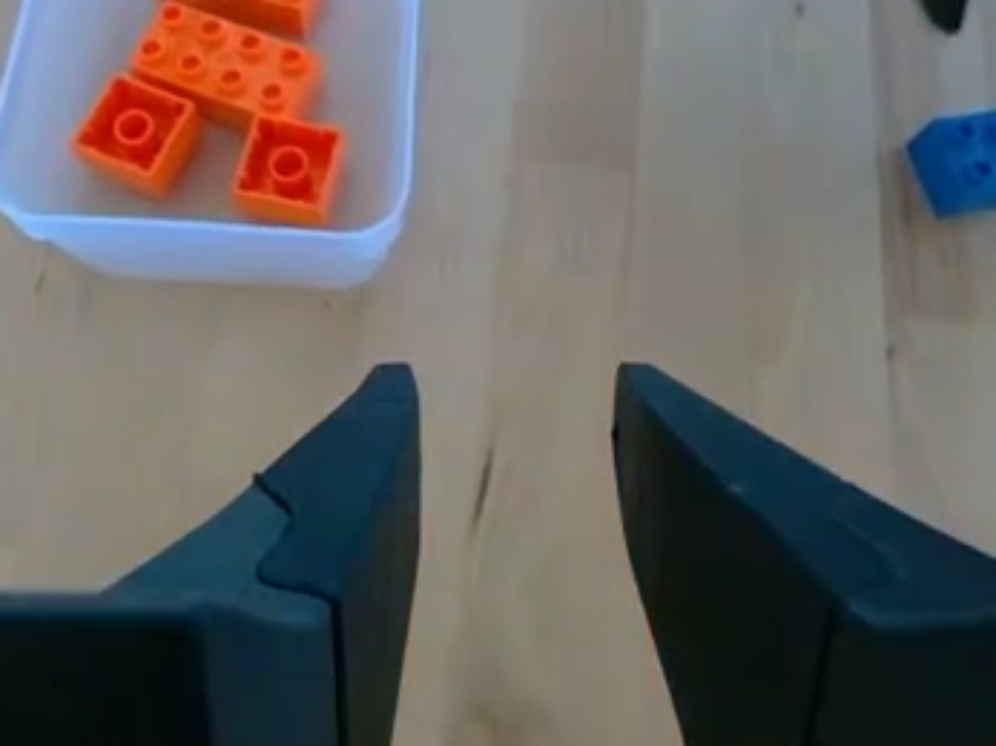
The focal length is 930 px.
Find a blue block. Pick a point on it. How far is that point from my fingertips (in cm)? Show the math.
Where the fingertips would meet: pixel (509, 420), depth ≈ 11.0 cm
Blue block: pixel (968, 150), depth ≈ 34.1 cm
Ahead = object depth − fingertip depth = 34.1 − 11.0 = 23.1 cm
Right of the fingertips ≈ 19.1 cm
Down from the fingertips ≈ -5.9 cm
Distance = √(ahead² + right² + down²) = √(23.1² + 19.1² + (-5.9)²) = 30.5 cm
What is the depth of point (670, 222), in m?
0.347
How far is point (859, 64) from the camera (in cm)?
37.8
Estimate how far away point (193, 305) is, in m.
0.327
